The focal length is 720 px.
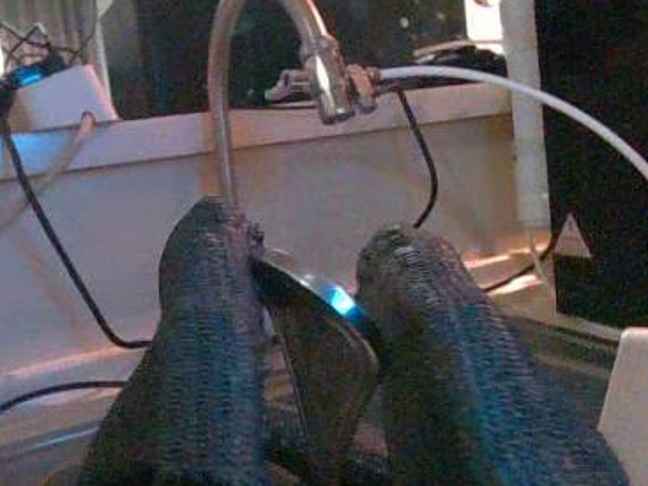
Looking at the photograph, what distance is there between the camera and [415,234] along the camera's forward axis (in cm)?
9.7

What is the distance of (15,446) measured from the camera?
51.6cm

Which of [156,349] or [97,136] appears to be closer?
[156,349]

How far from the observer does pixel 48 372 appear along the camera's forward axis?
58.2cm

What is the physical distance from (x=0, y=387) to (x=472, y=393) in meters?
0.58

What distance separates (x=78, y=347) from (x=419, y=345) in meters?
0.57

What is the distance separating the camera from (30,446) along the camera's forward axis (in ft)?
1.69

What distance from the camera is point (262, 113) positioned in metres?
0.65

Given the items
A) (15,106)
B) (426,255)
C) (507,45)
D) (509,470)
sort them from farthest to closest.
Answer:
(507,45) > (15,106) > (426,255) > (509,470)

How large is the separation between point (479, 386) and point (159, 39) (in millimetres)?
689

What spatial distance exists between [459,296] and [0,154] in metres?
0.53

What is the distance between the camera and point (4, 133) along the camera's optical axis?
530mm

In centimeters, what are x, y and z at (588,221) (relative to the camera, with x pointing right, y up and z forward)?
(23.9, 1.8, 67.0)

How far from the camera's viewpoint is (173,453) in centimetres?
6.0

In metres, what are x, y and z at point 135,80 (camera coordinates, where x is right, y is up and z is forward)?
(-0.199, 0.169, 0.733)

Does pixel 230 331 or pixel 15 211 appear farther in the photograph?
pixel 15 211

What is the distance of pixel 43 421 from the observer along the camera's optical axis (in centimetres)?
55.7

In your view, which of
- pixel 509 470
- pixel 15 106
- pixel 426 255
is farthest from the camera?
pixel 15 106

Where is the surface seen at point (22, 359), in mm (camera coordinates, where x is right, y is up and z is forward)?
(-251, -99, 574)

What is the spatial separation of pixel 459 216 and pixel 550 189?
0.380 feet

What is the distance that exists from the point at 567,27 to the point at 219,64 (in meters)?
0.30

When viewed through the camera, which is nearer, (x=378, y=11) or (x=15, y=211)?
(x=15, y=211)

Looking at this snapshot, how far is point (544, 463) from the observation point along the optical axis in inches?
2.46
